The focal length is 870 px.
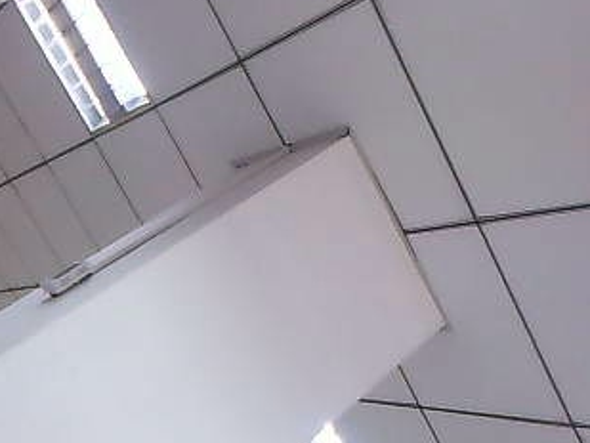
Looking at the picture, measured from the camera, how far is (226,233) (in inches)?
74.61

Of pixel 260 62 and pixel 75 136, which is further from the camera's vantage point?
pixel 75 136

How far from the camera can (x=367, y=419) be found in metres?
2.700

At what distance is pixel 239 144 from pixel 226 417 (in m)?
0.884

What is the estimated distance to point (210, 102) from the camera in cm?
245.2

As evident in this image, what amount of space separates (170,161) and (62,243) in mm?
1194

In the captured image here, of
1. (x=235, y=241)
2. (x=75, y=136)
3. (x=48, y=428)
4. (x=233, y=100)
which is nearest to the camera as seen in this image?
(x=48, y=428)

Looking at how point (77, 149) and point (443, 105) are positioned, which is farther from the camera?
point (77, 149)

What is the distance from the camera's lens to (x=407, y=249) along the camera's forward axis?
2.163 metres

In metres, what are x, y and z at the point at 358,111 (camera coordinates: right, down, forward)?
(0.148, -0.257, 2.043)

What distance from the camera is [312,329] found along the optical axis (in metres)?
1.982

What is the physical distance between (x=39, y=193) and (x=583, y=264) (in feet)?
8.242

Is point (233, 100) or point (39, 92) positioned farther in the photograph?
point (39, 92)

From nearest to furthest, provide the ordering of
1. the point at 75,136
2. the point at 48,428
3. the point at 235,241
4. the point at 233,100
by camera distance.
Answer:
1. the point at 48,428
2. the point at 235,241
3. the point at 233,100
4. the point at 75,136

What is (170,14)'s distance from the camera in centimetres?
238.9

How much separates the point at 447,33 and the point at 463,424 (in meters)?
1.130

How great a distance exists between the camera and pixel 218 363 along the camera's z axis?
1.835 meters

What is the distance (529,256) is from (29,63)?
2.025 meters

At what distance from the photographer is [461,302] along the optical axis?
83.30 inches

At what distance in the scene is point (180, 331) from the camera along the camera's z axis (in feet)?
5.904

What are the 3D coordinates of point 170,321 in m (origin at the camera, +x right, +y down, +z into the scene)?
(-0.257, 0.208, 1.792)

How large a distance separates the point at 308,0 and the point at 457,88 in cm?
42.1

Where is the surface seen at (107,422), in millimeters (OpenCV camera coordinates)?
(-365, 393, 1687)
